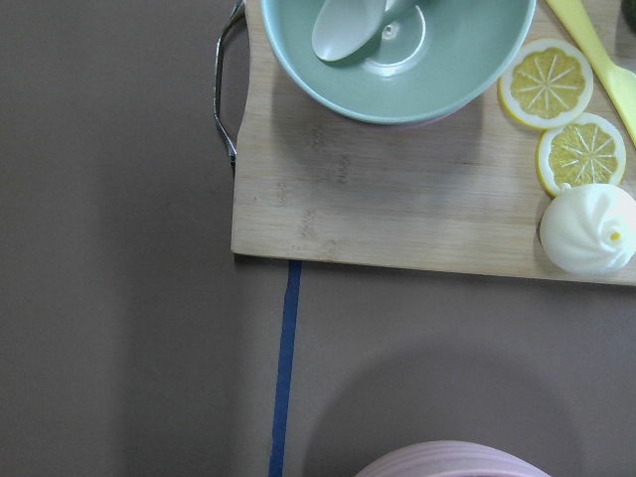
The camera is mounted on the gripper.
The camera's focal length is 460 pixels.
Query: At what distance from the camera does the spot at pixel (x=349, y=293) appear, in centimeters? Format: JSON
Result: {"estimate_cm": 32.1}
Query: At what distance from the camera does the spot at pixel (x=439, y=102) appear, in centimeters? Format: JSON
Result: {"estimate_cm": 24.4}
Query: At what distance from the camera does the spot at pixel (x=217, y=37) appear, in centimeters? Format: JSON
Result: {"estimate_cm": 31.0}
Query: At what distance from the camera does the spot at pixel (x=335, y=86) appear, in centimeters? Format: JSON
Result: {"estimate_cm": 26.9}
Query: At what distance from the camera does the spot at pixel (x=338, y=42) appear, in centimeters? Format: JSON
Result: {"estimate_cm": 27.3}
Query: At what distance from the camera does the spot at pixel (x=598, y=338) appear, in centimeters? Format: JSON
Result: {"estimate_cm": 32.0}
